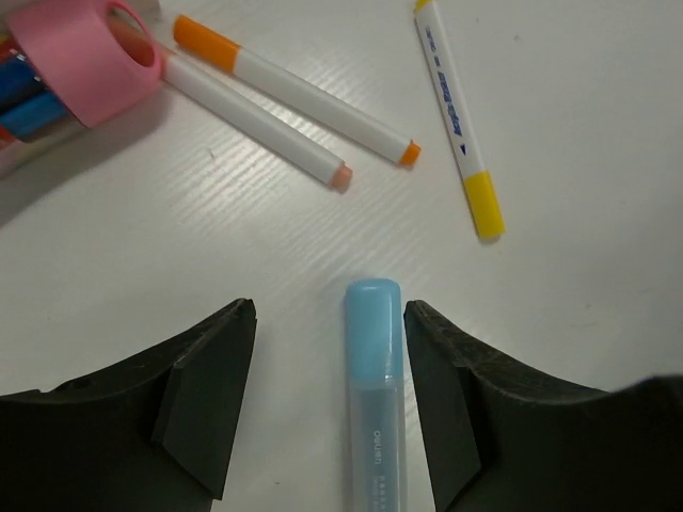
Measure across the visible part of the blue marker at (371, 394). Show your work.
Actual span ≈ 2.4 cm
Edge pixels: (347, 395), (402, 394)
Span in the image = sqrt((402 - 347)^2 + (395 - 394)^2) = 55 px
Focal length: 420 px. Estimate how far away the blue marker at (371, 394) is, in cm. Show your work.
Distance from the camera = focal length * actual span / span in the image = 420 * 2.4 / 55 = 18.3 cm
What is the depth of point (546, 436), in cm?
5.0
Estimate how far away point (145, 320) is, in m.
0.18
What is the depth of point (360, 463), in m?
0.18
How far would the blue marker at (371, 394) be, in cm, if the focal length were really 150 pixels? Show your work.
Distance from the camera = focal length * actual span / span in the image = 150 * 2.4 / 55 = 6.5 cm
